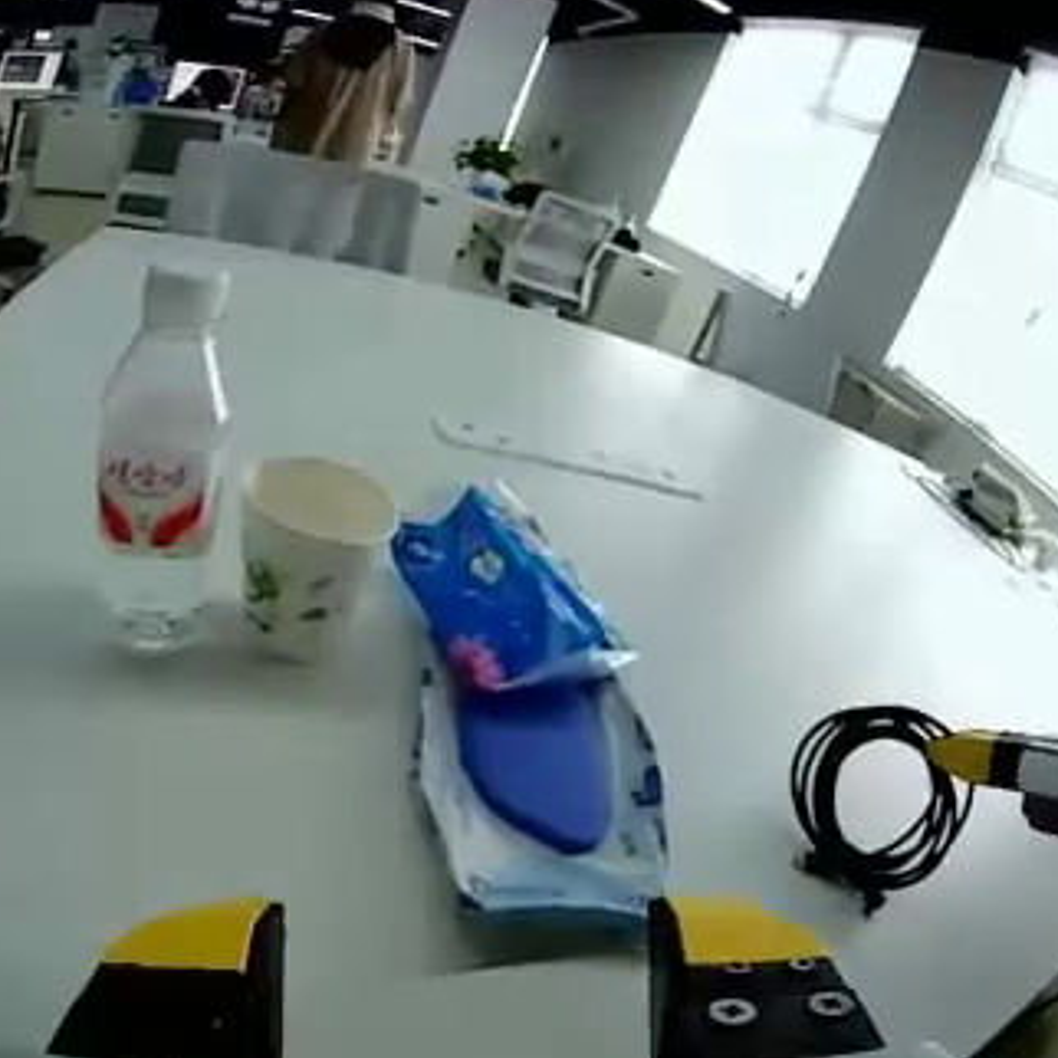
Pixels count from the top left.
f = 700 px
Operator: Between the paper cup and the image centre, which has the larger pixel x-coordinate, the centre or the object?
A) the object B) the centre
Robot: B
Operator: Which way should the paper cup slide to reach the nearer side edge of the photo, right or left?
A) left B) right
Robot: A
